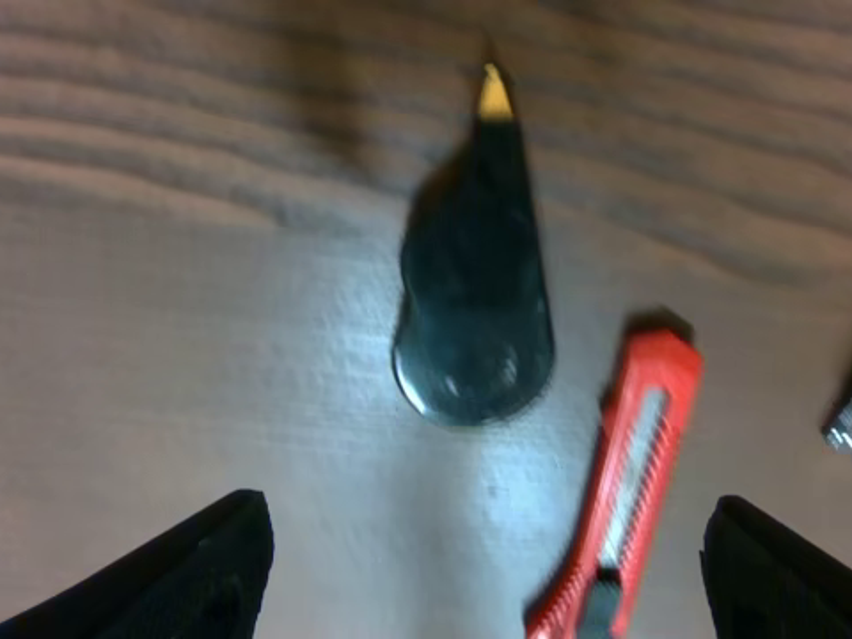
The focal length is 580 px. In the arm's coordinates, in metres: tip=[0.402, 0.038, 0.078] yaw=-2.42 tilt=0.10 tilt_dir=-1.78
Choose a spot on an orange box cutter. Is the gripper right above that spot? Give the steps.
Orange box cutter: at (584, 606)
Going straight down, the gripper lands at: (461, 347)
Offset right in the picture ≈ 0.047 m
Offset up in the picture ≈ -0.113 m
Picture right, in the arm's axes = (cos(yaw), sin(yaw)) = (cos(-2.42), sin(-2.42)) = (-0.751, -0.661)
Picture up, in the arm's axes = (-sin(yaw), cos(yaw)) = (0.661, -0.751)
Move = offset right × picture right + offset up × picture up = 0.047 × (-0.751, -0.661) + (-0.113) × (0.661, -0.751) = (-0.110, 0.054) m
Target = tip + move = (0.402, 0.038) + (-0.110, 0.054) = (0.292, 0.092) m
Length of the move = √((-0.110)² + 0.054²) = 0.123 m
Lined up (within 0.02 m)? 0.123 ≥ 0.02, so no
